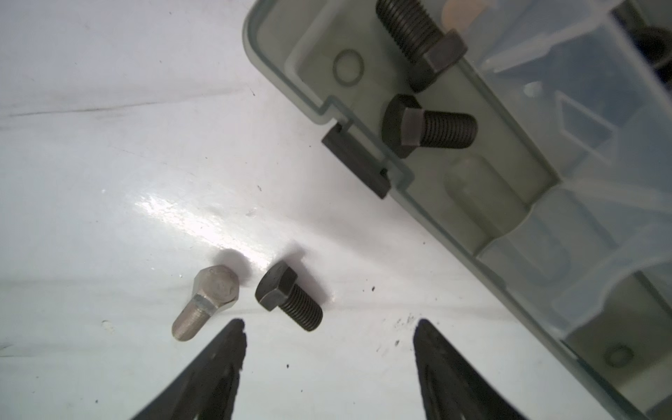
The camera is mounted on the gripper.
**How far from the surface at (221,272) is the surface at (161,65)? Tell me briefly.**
The distance is about 0.110 metres.

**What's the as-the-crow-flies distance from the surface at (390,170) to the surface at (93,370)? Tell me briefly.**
Around 0.245 metres, point to point.

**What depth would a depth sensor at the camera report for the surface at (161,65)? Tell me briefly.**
0.122 metres or so.

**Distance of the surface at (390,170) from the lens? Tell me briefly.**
The surface at (390,170) sits about 0.082 metres away.

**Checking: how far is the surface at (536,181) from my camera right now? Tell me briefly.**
Depth: 0.130 metres.

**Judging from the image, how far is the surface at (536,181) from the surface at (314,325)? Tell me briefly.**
They're about 0.147 metres apart.

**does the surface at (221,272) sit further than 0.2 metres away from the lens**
No

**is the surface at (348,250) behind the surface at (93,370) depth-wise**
No

